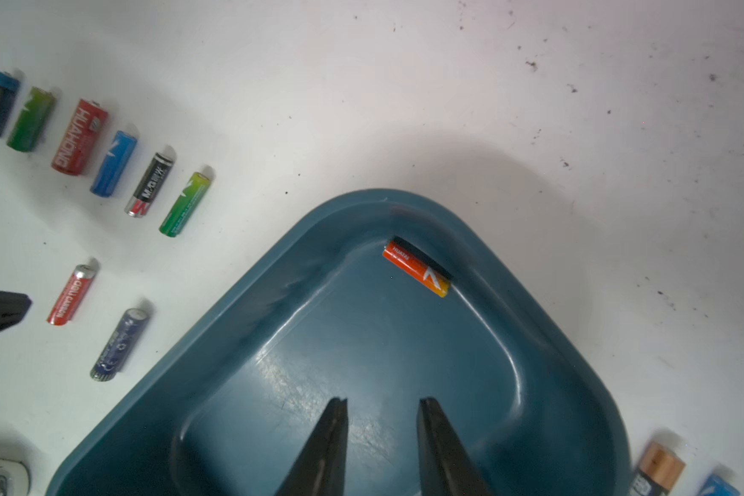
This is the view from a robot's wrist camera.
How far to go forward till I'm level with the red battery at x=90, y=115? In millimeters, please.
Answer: 143 millimeters.
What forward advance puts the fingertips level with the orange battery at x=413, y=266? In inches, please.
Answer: 3.2 inches.
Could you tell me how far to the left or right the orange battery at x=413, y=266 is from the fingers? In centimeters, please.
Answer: Right 2.1 centimeters.
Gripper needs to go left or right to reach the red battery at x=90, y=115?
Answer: Left.
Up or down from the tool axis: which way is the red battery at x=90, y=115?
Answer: Up.
